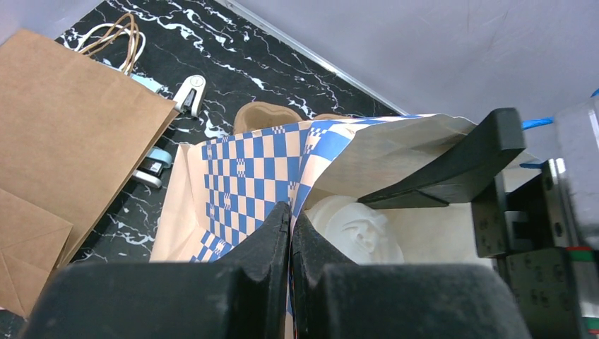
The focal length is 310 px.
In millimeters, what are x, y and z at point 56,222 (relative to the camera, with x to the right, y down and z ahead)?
(-259, 54, 330)

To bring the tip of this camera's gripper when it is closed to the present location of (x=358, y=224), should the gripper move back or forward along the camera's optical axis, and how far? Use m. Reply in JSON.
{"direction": "forward", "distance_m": 0.068}

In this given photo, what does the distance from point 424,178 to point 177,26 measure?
1.745ft

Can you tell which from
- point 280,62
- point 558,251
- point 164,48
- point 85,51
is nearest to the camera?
point 558,251

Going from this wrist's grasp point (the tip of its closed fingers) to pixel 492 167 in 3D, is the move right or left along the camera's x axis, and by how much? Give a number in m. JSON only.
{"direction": "right", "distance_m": 0.101}

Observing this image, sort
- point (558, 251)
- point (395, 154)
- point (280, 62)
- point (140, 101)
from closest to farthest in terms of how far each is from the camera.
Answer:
point (558, 251) < point (395, 154) < point (140, 101) < point (280, 62)

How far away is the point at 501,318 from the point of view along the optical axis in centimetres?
3.0

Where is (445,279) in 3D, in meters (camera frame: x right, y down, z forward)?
(0.016, 0.011, 0.032)

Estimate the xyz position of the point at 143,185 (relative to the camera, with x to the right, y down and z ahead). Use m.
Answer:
(-0.218, 0.019, 0.439)

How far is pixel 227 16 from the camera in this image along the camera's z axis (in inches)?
22.77

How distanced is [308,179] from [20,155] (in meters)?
0.43

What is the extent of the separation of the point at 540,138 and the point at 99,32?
799mm

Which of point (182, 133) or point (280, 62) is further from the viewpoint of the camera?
point (280, 62)

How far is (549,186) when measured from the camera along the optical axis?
0.432ft

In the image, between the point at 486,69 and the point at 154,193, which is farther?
the point at 486,69

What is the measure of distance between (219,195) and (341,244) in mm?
94

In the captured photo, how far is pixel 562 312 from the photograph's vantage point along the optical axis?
114 mm

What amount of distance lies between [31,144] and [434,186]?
1.527 ft

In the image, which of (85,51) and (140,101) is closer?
(140,101)

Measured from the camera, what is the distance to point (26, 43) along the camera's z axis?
0.42 meters

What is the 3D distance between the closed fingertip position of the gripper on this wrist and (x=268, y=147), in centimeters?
3.4

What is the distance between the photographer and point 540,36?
1.362ft

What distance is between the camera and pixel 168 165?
0.44 metres

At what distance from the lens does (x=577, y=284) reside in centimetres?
11.1

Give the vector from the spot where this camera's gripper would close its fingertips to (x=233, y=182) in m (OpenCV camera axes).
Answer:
(-0.037, -0.011, 0.050)

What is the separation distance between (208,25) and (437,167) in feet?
1.73

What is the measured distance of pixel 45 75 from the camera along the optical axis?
1.355 feet
